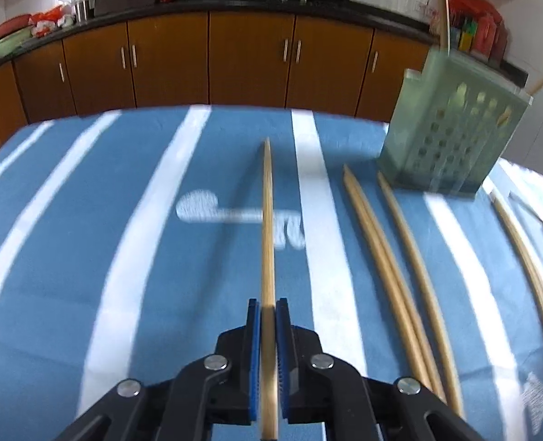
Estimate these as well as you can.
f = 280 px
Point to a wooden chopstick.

(268, 225)

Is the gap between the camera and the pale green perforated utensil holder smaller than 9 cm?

no

